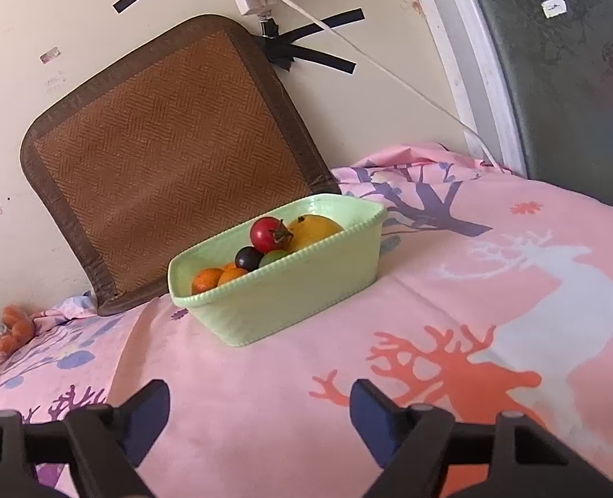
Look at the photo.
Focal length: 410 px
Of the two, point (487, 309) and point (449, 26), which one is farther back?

Point (449, 26)

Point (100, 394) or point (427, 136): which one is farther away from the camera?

Point (427, 136)

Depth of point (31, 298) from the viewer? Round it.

Around 58 centimetres

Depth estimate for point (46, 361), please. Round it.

Around 41 centimetres

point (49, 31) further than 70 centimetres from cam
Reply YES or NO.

NO

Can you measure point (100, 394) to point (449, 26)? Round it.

Around 65 centimetres

